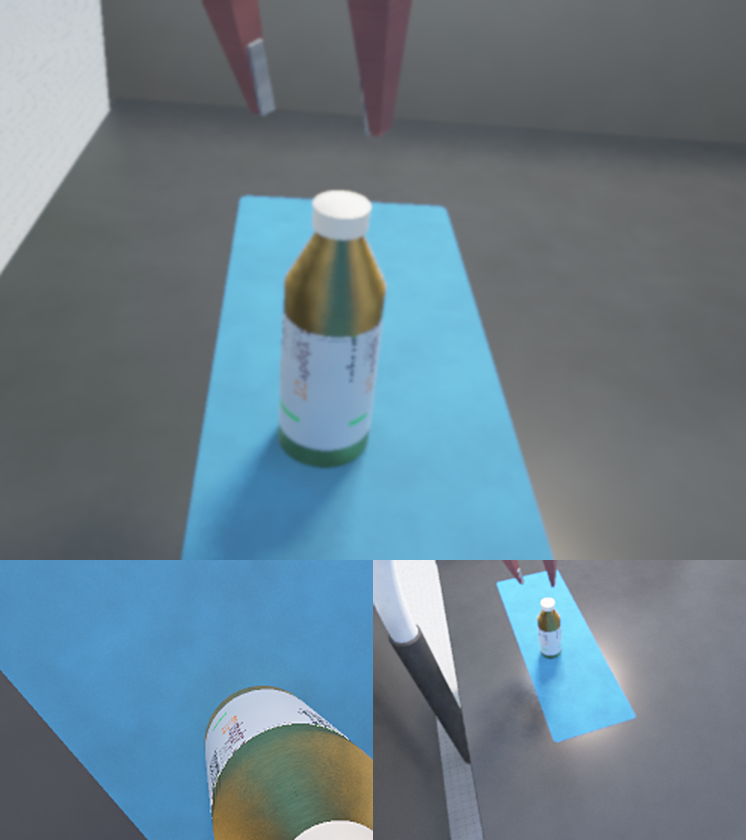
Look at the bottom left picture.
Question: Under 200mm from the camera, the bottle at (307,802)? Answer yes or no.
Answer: Yes.

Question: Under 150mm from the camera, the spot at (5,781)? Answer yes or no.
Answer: No.

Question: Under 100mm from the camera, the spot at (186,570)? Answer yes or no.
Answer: No.

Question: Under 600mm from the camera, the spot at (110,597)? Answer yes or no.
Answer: Yes.

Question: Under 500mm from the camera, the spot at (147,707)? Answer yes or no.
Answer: Yes.

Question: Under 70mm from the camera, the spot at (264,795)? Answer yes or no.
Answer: No.

